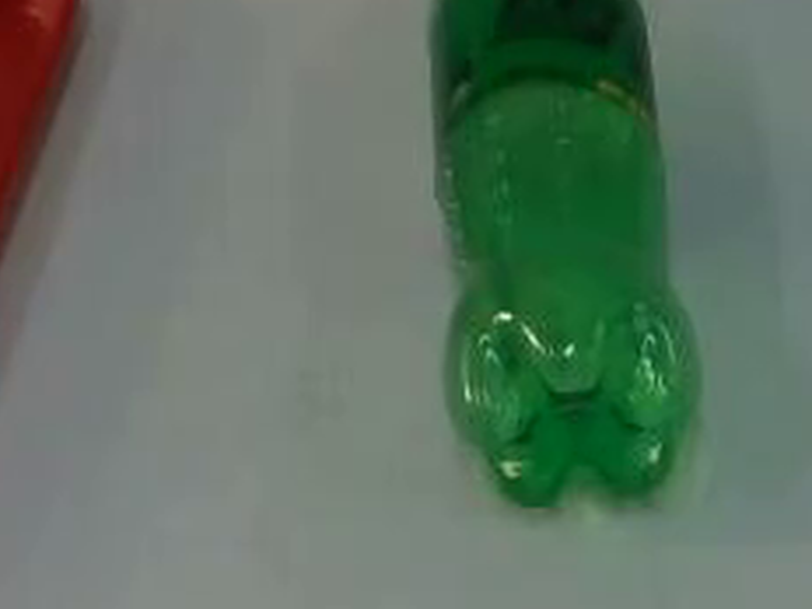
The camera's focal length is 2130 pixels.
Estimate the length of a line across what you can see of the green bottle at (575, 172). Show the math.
Actual size ≈ 5.7 cm
Opposite edges: (438, 179), (658, 168)
Size in the image = √((658 − 438)² + (179 − 168)²) = 220 px
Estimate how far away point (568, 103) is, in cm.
53.7
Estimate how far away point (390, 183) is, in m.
0.610
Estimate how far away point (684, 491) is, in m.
0.528
